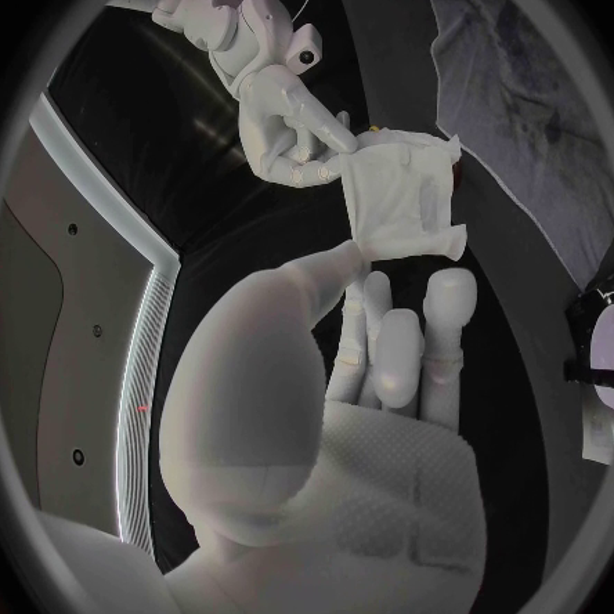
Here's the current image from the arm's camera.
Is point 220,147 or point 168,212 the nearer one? Point 220,147
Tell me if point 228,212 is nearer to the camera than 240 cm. Yes
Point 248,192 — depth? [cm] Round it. 106 cm
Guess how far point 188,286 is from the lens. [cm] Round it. 117 cm
